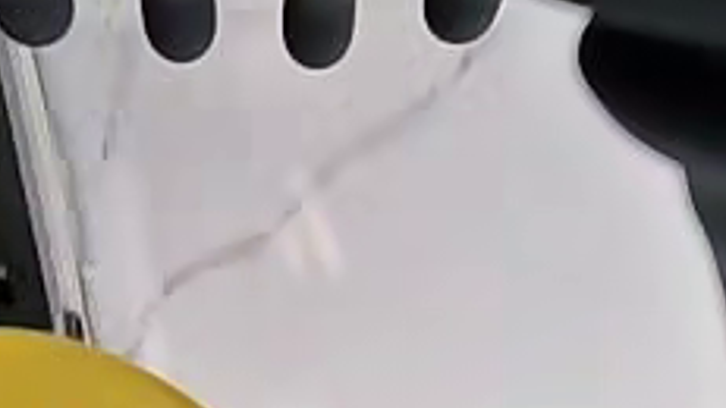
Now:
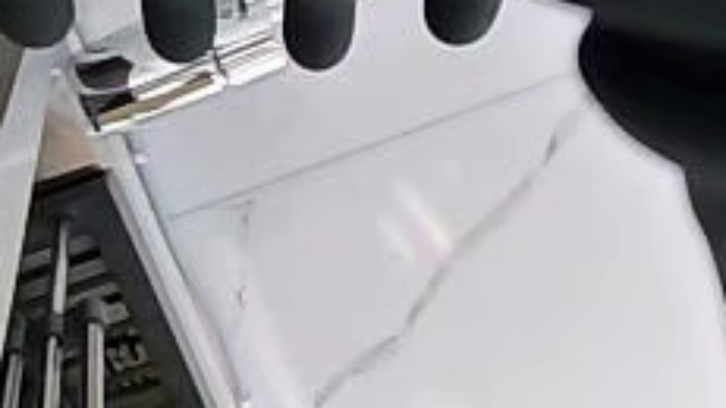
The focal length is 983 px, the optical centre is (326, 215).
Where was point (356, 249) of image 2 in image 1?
[247, 127]
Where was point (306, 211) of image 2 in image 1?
[202, 69]
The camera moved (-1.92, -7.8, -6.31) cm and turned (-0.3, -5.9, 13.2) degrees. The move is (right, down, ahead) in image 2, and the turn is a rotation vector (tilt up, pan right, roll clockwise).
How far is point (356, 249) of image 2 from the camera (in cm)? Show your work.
In image 1: (247, 127)
Lens distortion: small
With the camera's turn undone = (247, 127) rotated by (0.3, 5.9, -13.2) degrees = (329, 131)
Parallax in y = 131 − 249 = -118 px
Pixels from centre = 131 − 215 = -84 px
Depth = (focal length × move down − pixels from centre × move ahead) / parallax = (983 × (-7.8) − (-84) × (-6.31)) / (-118) = (-7667.4 − 530.04) / (-118) = -8197.44 / (-118) = 69.5 cm
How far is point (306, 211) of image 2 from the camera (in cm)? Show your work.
In image 1: (202, 69)
Lens distortion: small
With the camera's turn undone = (202, 69) rotated by (0.3, 5.9, -13.2) degrees = (273, 86)
Parallax in y = 86 − 211 = -125 px
Pixels from centre = 86 − 215 = -129 px
Depth = (focal length × move down − pixels from centre × move ahead) / parallax = (983 × (-7.8) − (-129) × (-6.31)) / (-125) = (-7667.4 − 813.99) / (-125) = -8481.39 / (-125) = 67.9 cm
